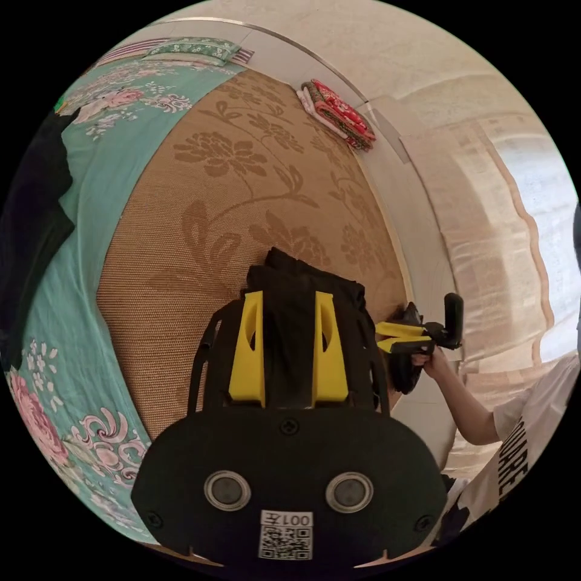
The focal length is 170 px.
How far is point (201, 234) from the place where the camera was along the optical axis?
221 mm

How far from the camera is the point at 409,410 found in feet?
3.149

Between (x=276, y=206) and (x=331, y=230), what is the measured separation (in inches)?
6.94

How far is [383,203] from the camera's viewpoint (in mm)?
866

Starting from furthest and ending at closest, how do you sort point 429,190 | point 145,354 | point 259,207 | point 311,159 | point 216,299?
point 429,190
point 311,159
point 259,207
point 216,299
point 145,354

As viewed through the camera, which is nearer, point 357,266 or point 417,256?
point 357,266

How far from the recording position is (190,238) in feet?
0.688

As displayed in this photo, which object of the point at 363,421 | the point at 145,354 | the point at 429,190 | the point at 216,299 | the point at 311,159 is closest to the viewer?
the point at 363,421

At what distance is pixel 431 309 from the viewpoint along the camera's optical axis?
30.48 inches

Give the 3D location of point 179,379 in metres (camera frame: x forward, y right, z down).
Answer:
(0.163, -0.137, 0.099)

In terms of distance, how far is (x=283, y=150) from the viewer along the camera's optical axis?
0.399 meters

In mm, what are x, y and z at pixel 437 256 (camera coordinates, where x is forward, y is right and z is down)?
(718, 787, -221)

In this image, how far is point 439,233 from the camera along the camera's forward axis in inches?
27.19

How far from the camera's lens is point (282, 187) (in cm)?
35.8

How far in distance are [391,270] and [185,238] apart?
74.9 centimetres

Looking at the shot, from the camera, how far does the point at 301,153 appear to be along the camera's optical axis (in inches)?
17.78

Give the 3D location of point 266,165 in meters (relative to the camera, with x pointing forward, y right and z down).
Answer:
(0.342, -0.066, -0.320)

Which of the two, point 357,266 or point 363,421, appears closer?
point 363,421

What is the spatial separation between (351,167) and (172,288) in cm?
96.6

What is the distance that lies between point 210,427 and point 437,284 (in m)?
1.079

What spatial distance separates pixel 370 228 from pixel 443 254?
505 millimetres

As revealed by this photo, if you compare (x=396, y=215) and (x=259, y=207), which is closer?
(x=259, y=207)

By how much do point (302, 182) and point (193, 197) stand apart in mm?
309
